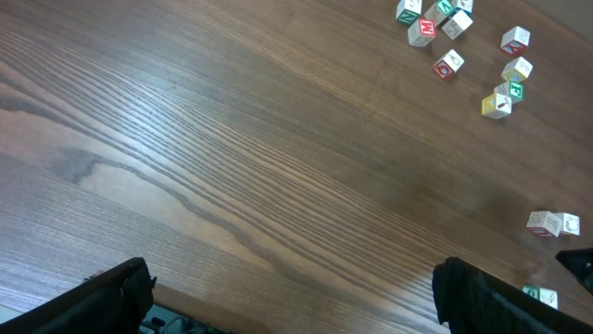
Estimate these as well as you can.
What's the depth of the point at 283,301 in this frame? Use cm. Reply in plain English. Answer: In camera coordinates, the point at 283,301 has a depth of 38.4 cm.
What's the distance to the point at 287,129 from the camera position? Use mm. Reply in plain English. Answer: The depth of the point at 287,129 is 430 mm.
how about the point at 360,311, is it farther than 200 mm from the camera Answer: yep
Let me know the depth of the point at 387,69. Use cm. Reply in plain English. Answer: The estimated depth of the point at 387,69 from the camera is 48.7 cm.
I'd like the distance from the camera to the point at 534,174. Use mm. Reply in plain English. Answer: The camera sees the point at 534,174 at a depth of 506 mm.
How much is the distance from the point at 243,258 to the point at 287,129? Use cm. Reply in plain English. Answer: The distance from the point at 243,258 to the point at 287,129 is 18.5 cm.
